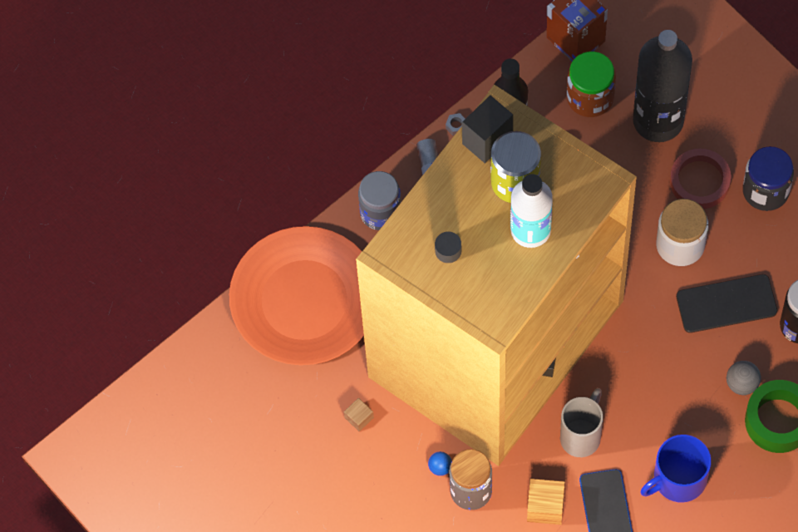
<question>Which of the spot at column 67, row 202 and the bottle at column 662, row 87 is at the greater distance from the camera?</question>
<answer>The spot at column 67, row 202 is farther.</answer>
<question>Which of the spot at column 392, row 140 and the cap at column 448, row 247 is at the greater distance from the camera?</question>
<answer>The spot at column 392, row 140 is farther.</answer>
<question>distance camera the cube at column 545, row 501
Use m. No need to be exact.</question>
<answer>I'd say 5.1 metres.</answer>
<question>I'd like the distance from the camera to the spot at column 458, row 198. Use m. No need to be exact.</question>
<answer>Roughly 4.8 metres from the viewpoint.</answer>
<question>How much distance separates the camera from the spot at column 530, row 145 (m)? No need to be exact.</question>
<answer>Roughly 4.7 metres from the viewpoint.</answer>
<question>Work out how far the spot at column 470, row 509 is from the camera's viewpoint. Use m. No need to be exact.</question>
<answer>Roughly 5.2 metres.</answer>
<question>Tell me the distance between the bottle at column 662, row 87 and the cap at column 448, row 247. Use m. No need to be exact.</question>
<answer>~0.6 metres</answer>
